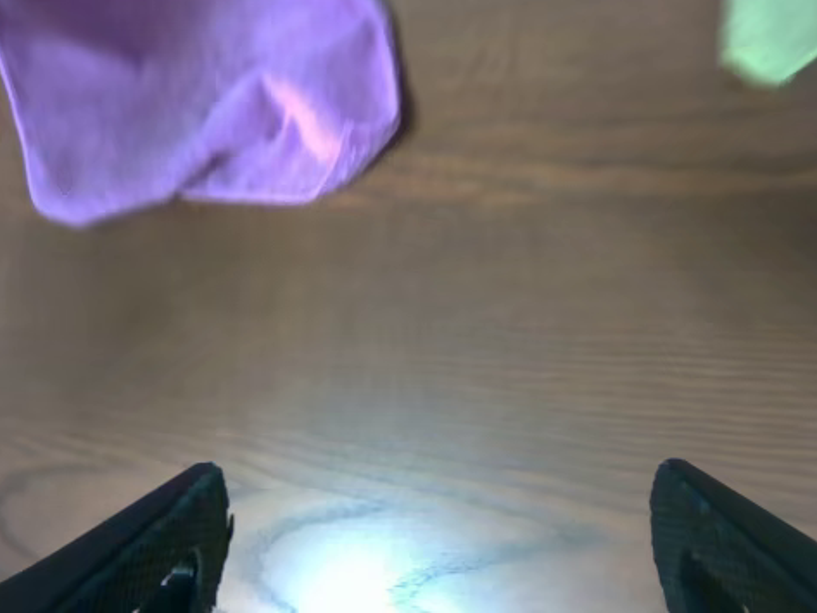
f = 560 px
How far in front of the tool tip does the lime-green cloth at (785, 25) sit along the tool axis, ignoring sideways offset? (Unit: metres) -> 0.263
Work out whether, in its camera frame, the gripper shifts up or down to point straight at the lime-green cloth at (785, 25). -> up
how much do we shift the wrist sideways to center the fingers on the lime-green cloth at (785, 25)
(Unit: metres) Use signs: + is left. -> -0.189
